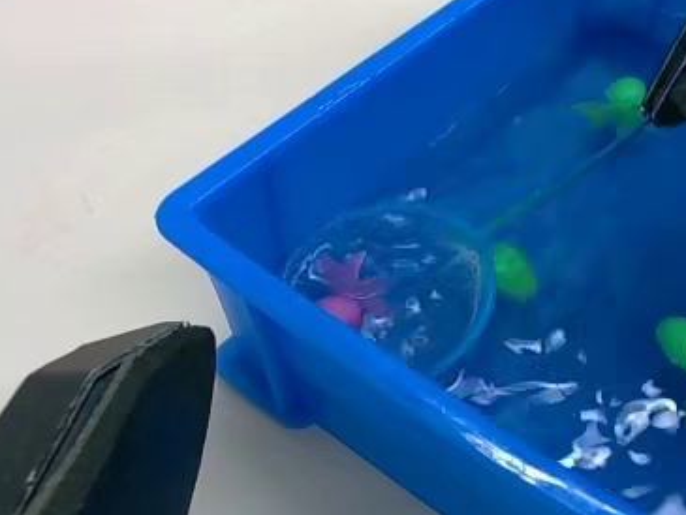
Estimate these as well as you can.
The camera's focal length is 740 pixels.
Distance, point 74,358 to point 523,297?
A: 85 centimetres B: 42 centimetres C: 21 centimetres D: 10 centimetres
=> C
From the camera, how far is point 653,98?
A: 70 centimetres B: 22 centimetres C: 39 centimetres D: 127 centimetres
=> B
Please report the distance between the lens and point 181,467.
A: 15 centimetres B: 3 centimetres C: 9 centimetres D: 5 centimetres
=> C
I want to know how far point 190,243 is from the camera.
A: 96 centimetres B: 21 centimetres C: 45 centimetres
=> B
